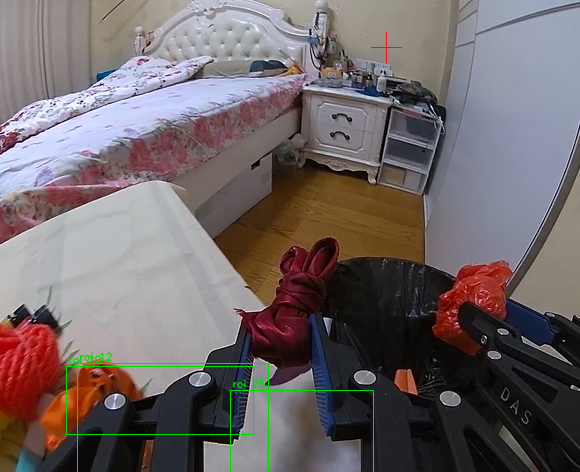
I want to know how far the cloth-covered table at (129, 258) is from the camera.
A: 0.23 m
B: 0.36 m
A
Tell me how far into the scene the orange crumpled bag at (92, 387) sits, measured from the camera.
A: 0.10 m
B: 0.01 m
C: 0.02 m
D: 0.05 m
A
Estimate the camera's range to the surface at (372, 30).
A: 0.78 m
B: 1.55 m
B
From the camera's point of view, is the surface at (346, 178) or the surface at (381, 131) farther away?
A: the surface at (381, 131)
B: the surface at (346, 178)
B
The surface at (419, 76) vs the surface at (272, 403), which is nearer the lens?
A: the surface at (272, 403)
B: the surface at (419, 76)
A
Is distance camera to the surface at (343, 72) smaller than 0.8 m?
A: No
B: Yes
A
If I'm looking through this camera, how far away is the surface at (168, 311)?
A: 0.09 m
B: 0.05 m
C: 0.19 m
C
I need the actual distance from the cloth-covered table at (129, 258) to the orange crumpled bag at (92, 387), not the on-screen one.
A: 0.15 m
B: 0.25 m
A
